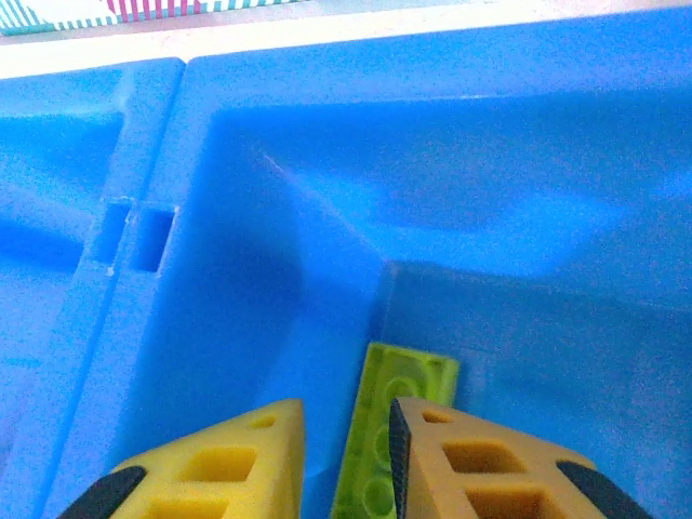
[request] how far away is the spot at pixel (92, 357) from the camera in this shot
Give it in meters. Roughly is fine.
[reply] 0.07
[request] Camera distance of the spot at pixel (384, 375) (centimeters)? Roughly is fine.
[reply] 15
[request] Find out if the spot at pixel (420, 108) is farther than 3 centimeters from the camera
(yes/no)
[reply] yes
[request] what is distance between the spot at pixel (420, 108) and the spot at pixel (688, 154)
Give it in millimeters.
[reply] 39
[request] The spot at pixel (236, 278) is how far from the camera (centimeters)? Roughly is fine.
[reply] 9
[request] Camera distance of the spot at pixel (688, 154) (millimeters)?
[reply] 61
